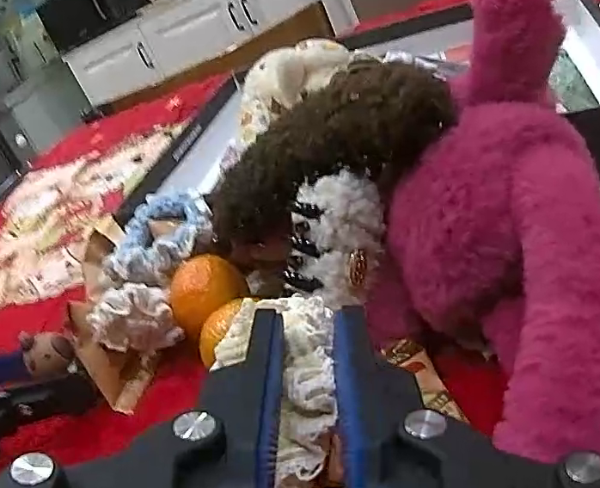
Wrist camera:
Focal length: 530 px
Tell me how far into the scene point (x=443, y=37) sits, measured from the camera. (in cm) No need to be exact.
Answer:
39 cm
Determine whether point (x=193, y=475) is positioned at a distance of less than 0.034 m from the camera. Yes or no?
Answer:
no
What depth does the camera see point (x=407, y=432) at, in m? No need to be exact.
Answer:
0.08 m
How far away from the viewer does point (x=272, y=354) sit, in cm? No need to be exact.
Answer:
11 cm
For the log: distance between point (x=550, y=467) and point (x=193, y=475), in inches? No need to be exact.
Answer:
2 in
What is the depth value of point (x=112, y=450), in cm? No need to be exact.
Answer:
22 cm
